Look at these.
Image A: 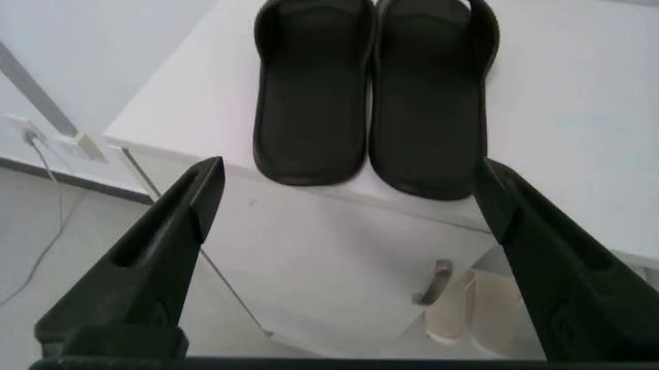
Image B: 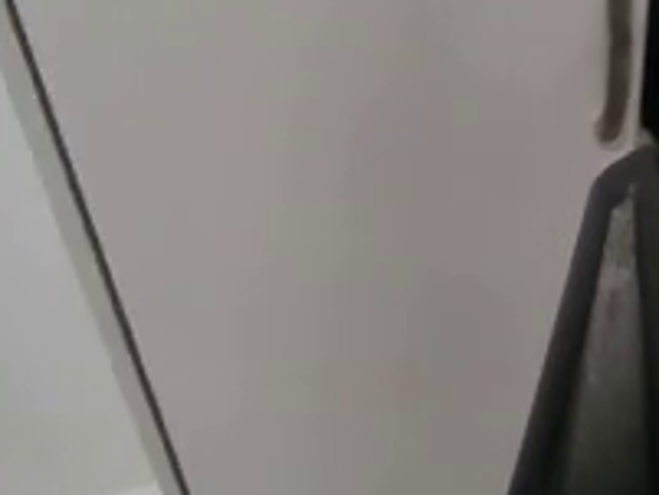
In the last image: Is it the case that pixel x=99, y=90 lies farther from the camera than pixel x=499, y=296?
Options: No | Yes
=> No
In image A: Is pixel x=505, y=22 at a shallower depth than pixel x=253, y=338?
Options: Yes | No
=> Yes
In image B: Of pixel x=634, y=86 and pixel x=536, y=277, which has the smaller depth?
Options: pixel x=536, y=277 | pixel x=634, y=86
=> pixel x=634, y=86
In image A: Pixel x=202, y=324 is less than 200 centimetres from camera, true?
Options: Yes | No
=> Yes
